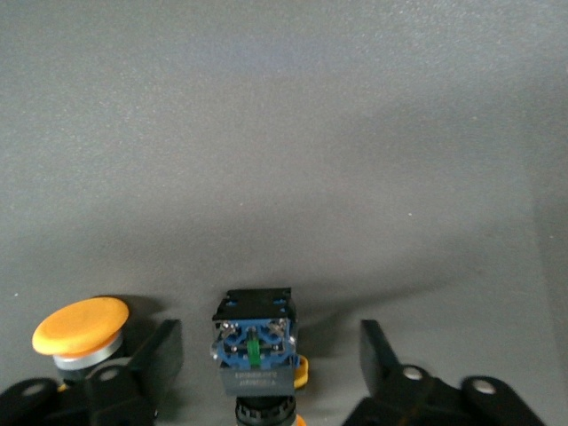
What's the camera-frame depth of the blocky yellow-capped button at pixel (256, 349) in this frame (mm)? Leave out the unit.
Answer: 147
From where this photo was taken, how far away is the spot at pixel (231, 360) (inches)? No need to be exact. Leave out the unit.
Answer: 6
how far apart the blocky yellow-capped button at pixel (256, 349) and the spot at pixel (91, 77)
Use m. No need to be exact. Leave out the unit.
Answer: 0.14
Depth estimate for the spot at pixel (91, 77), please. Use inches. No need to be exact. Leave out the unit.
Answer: 6
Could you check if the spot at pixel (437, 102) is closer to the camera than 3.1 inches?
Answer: No
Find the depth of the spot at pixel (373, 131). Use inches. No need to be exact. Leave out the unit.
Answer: 6
